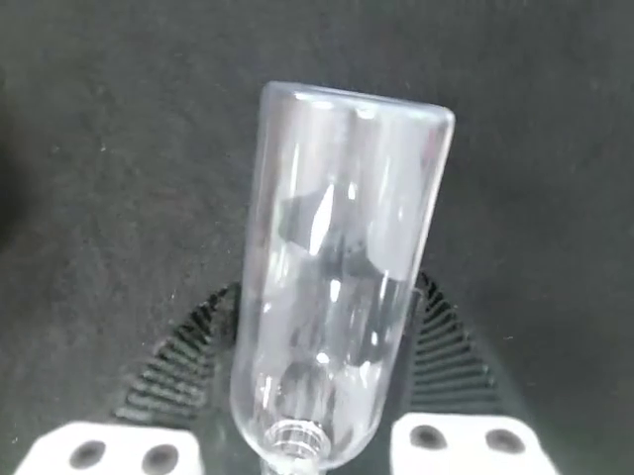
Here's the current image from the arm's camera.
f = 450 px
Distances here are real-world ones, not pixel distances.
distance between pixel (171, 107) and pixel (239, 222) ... 5 centimeters
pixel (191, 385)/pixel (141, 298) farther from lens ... pixel (141, 298)
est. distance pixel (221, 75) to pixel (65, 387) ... 14 centimeters
